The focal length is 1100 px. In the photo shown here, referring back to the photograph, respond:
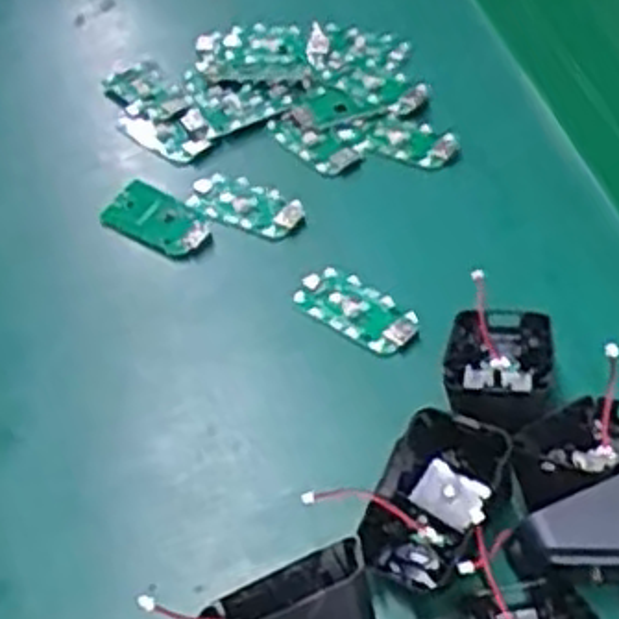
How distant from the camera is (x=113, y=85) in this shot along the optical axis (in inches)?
26.31

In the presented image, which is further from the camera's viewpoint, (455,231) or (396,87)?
(396,87)

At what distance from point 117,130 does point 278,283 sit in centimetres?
16.8

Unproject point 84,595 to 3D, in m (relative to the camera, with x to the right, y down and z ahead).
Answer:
(-0.089, 0.114, 0.426)

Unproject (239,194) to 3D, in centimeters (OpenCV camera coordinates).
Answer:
(-3.8, -6.3, 60.0)

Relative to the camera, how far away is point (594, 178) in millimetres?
598

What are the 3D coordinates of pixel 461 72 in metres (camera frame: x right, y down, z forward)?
(0.089, -0.139, 0.660)

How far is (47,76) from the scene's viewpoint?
0.699 m

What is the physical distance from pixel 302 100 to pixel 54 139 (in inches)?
5.87

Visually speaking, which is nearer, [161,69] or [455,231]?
[455,231]

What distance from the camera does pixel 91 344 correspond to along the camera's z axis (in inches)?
20.80

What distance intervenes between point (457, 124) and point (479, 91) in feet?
0.109

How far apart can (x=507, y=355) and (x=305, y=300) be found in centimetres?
10.2

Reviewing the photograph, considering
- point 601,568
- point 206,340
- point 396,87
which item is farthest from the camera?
point 396,87

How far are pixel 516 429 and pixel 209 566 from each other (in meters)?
0.135

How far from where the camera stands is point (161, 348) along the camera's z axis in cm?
52.5

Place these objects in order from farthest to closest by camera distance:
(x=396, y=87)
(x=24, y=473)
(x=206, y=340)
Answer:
1. (x=396, y=87)
2. (x=206, y=340)
3. (x=24, y=473)

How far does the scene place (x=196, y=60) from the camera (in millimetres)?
692

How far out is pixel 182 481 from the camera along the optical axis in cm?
46.8

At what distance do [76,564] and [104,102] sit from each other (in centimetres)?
32.9

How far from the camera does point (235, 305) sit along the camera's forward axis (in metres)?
0.546

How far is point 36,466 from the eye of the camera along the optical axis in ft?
1.556

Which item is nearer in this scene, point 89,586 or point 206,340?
point 89,586
